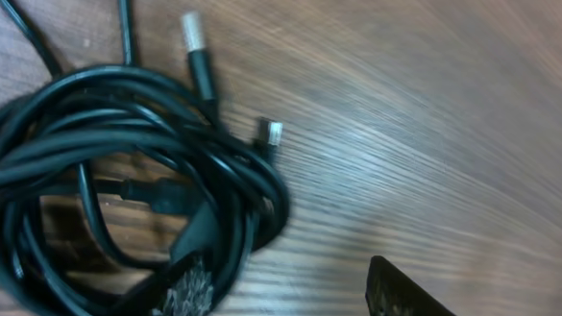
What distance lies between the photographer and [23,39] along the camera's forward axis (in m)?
0.092

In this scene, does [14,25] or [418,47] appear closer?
[14,25]

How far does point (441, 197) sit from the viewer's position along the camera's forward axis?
0.188 metres

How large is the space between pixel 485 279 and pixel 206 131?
0.825 feet

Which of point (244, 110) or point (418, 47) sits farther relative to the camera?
point (418, 47)

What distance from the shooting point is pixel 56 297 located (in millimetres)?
102

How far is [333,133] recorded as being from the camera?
0.144 m

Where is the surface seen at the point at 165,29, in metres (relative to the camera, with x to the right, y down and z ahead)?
(-0.039, -0.043, 0.106)

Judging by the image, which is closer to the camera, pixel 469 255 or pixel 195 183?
pixel 195 183

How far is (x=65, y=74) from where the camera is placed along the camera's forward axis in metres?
0.089

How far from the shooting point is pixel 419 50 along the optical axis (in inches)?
6.03

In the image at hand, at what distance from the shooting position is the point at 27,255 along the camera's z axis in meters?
0.098

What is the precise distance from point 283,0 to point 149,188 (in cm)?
8.6

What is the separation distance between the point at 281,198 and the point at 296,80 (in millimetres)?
50

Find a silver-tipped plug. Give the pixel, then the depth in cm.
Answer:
(191,30), 11.0 cm

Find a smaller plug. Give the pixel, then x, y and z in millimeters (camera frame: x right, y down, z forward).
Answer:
(270, 132), at (-4, -11, 131)

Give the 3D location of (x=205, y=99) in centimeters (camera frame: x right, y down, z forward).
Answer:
(-2.7, -2.1, 11.2)

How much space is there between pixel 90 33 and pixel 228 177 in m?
0.062

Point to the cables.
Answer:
(127,111)

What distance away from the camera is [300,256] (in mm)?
154
